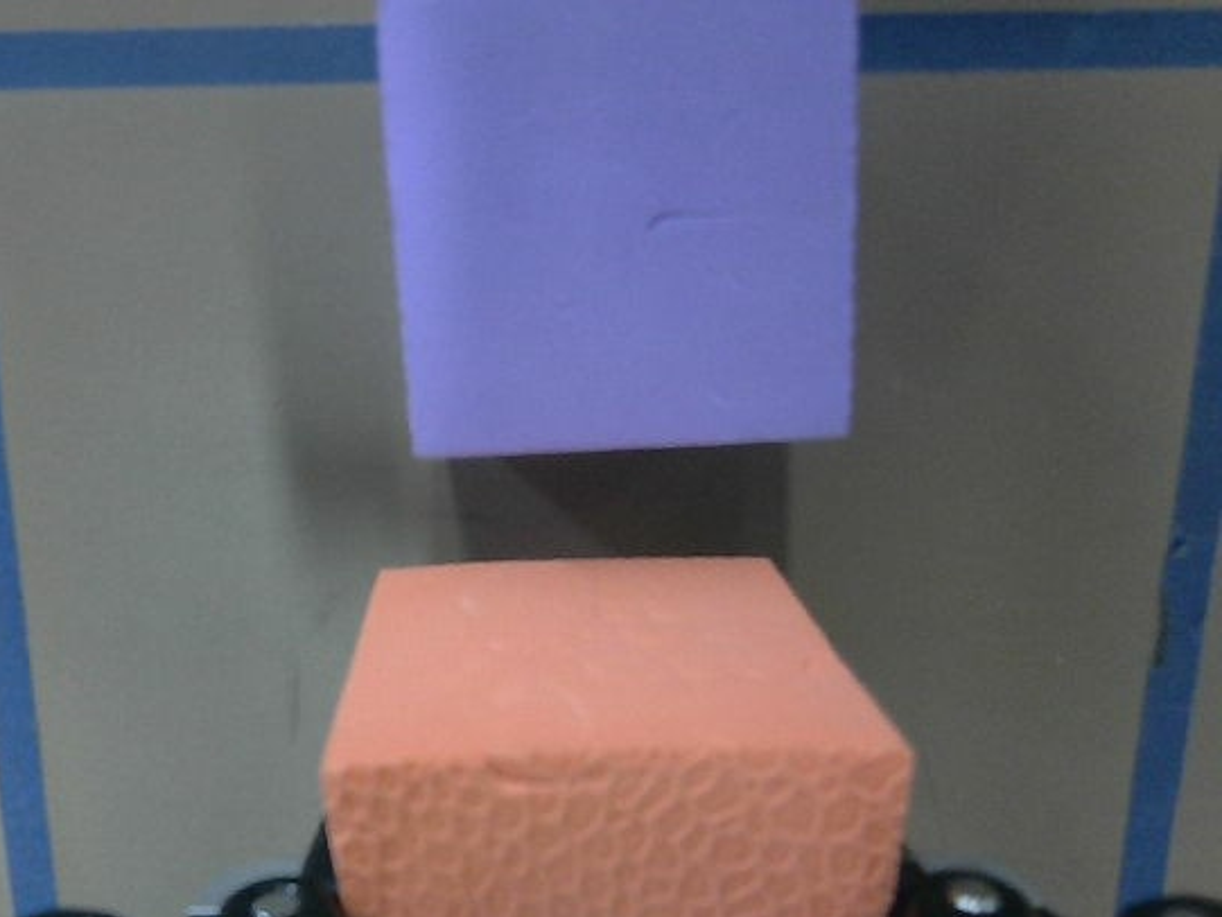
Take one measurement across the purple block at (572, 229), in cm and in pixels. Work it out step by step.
Physical size: about 6.0 cm
Edge pixels: (394, 229), (854, 229)
Size in the image = 854 - 394 = 460 px
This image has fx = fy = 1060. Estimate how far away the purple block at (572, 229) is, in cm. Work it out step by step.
Depth = focal length * physical size / size in the image = 1060 * 6.0 / 460 = 13.8 cm
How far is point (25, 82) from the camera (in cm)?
19.3
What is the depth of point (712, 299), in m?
0.139
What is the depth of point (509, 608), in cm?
14.2
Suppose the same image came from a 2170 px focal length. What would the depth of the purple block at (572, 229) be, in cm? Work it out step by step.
Depth = focal length * physical size / size in the image = 2170 * 6.0 / 460 = 28.3 cm
